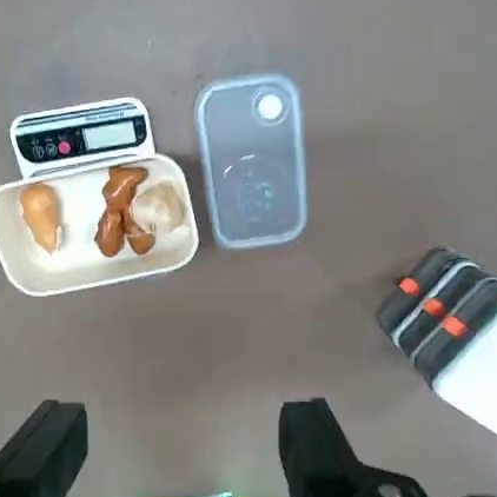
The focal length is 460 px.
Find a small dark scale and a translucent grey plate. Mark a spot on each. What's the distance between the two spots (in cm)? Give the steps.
Small dark scale: pixel (80, 133), depth ~ 48.7 cm
Translucent grey plate: pixel (251, 166), depth ~ 52.6 cm
Difference in the image plane ~ 18.8 cm
Depth difference = 52.6 - 48.7 = 3.9 cm
Distance = sqrt(difference in the image plane**2 + depth difference**2) = sqrt(18.8**2 + 3.9**2) = 19.2 cm
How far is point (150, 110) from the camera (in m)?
0.50
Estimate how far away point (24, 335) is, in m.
0.59
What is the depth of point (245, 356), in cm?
61.9
